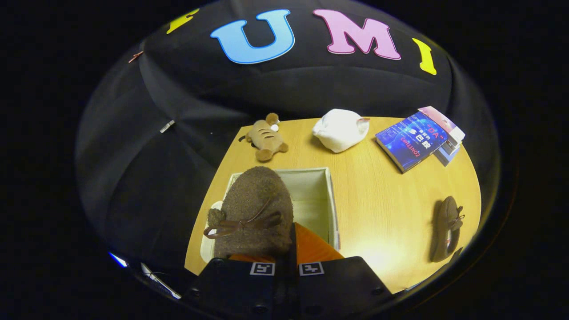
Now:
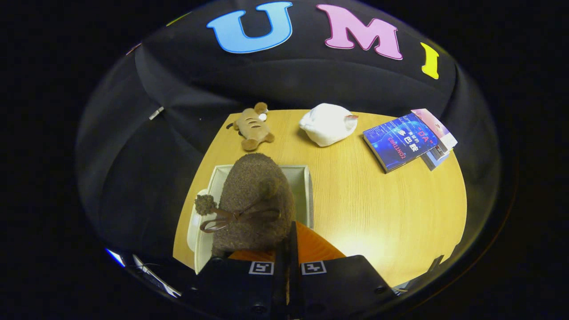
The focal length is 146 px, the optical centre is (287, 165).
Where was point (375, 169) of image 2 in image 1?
[391, 170]
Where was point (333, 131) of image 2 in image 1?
[346, 136]
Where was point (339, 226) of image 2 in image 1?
[361, 228]
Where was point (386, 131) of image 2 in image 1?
[398, 131]
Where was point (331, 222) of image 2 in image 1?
[354, 226]
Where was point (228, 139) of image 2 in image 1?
[241, 152]
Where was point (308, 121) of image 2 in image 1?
[321, 127]
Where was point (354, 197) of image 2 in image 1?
[374, 199]
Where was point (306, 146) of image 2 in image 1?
[320, 153]
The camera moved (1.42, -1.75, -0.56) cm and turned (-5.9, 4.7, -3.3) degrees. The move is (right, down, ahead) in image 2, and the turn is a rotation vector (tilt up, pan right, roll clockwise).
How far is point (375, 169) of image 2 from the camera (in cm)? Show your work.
Same point in image 1: (391, 170)
Lens distortion: too large to triangulate
Depth ≈ 40.0 cm
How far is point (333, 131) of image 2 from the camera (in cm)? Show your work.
Same point in image 1: (346, 136)
Lens distortion: too large to triangulate
Depth ≈ 40.3 cm
